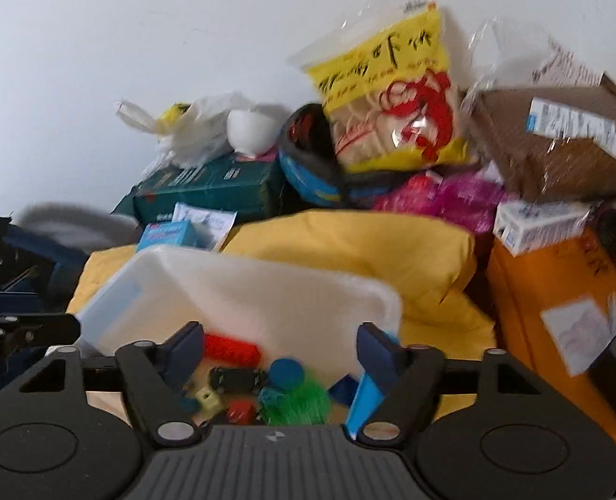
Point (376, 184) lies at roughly 51.8 centimetres from the camera.
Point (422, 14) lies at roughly 44.0 centimetres from the camera.
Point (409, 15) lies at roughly 45.3 centimetres from the camera.
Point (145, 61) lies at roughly 59.9 centimetres from the camera.
